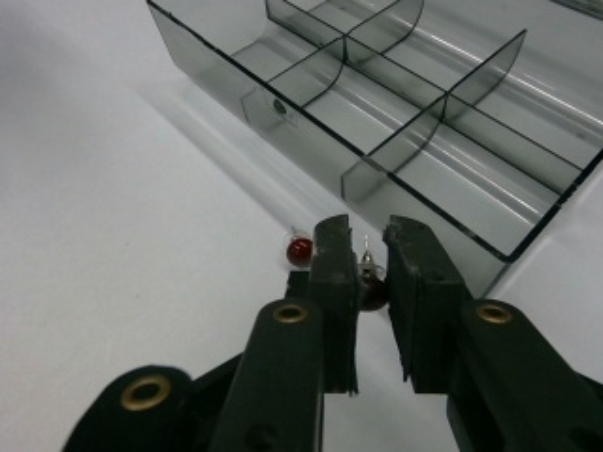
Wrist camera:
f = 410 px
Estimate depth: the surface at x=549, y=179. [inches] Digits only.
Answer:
5.9
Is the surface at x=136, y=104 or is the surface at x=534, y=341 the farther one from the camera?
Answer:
surface at x=136, y=104
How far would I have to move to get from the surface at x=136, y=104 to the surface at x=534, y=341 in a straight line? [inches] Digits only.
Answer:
8.3
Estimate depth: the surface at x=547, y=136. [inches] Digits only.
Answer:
6.9
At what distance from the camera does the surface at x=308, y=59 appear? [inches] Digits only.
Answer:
7.2
